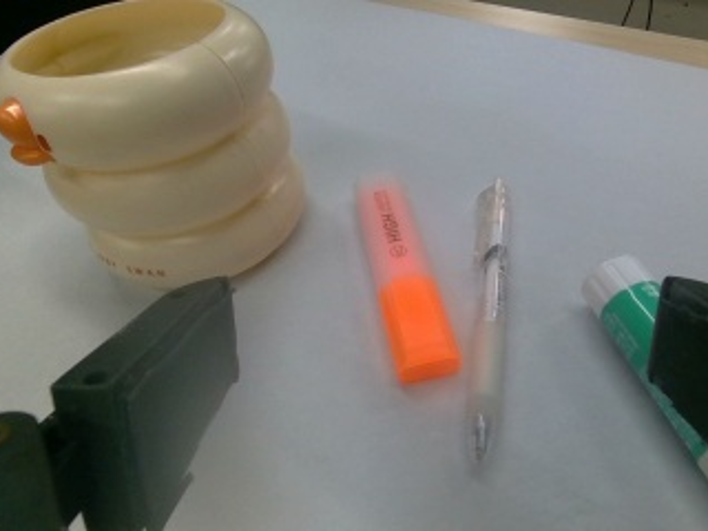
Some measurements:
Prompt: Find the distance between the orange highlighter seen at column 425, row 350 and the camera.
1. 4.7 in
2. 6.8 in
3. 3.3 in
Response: 2

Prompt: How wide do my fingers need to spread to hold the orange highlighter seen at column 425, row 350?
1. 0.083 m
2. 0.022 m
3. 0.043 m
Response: 2

